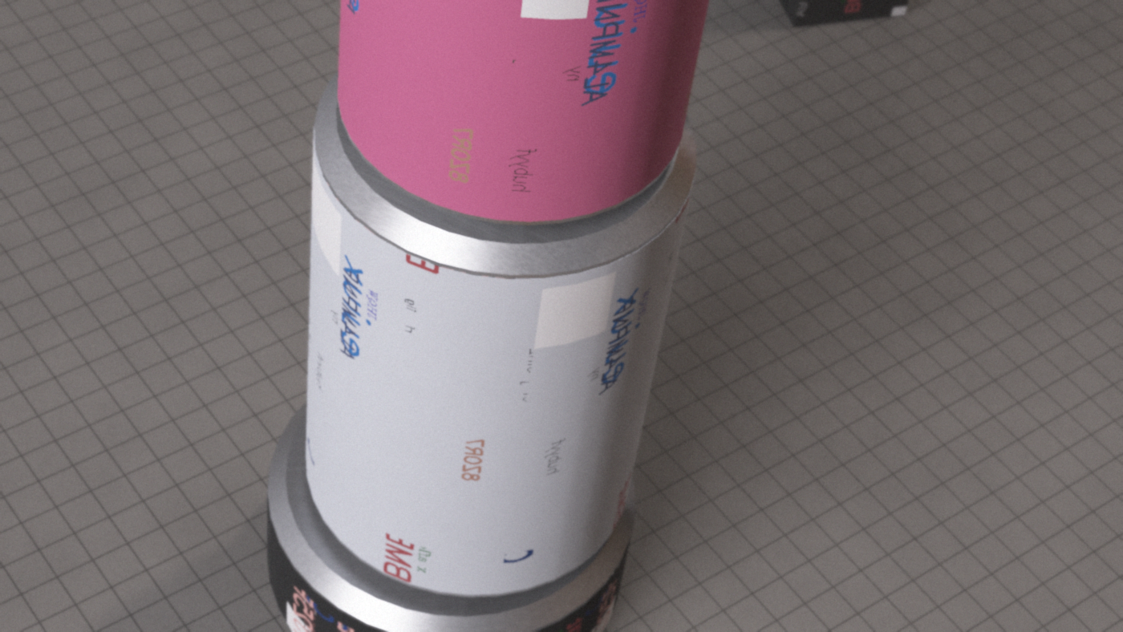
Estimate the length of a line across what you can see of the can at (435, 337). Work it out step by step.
Real span: about 7.1 cm
Endpoints: (309, 321), (654, 366)
Apparent span = sqrt((654 - 309)^2 + (366 - 321)^2) = 348 px
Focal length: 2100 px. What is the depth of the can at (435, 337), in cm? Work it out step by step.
Depth = focal length * real span / apparent span = 2100 * 7.1 / 348 = 42.8 cm
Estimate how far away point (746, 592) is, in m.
0.512
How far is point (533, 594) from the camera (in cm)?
46.3
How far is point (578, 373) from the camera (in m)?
0.407
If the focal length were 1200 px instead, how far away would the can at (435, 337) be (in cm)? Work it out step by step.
Depth = focal length * real span / apparent span = 1200 * 7.1 / 348 = 24.5 cm
